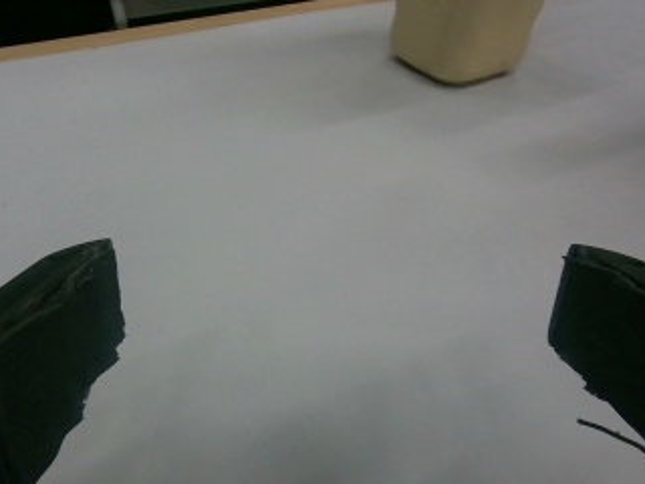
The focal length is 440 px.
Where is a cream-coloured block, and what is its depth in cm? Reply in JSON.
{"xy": [458, 37], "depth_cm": 29.4}
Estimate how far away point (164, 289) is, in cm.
18.4
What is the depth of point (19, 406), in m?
0.061
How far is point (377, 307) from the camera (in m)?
0.178
